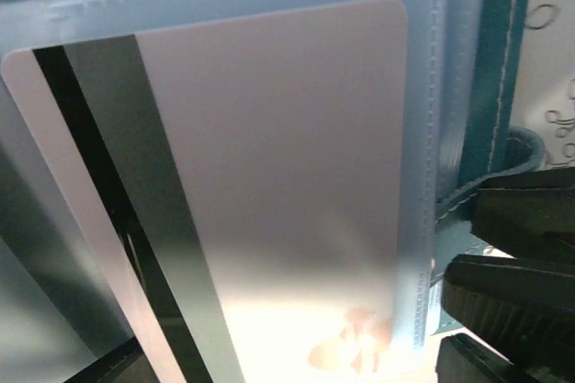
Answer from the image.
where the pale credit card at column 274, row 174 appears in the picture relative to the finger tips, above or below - above
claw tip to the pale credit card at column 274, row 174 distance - 51 mm
